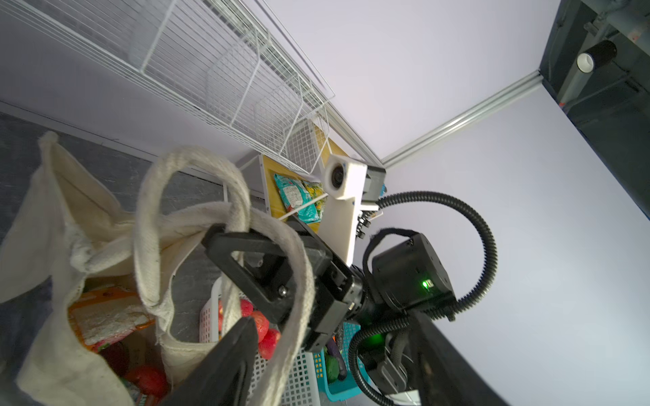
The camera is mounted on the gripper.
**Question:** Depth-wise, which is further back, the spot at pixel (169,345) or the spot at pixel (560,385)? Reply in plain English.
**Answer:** Comparing how far the spot at pixel (169,345) and the spot at pixel (560,385) are from the camera, the farther is the spot at pixel (560,385).

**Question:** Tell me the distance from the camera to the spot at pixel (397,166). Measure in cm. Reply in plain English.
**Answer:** The spot at pixel (397,166) is at a depth of 91.5 centimetres.

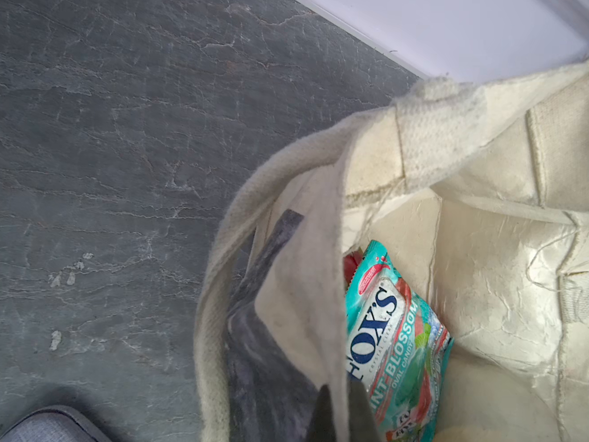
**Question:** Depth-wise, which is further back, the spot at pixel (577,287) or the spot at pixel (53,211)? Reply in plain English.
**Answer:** Comparing how far the spot at pixel (577,287) and the spot at pixel (53,211) are from the camera, the farther is the spot at pixel (53,211).

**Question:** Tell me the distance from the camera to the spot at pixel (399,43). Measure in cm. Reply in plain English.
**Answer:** The spot at pixel (399,43) is at a depth of 50.3 centimetres.

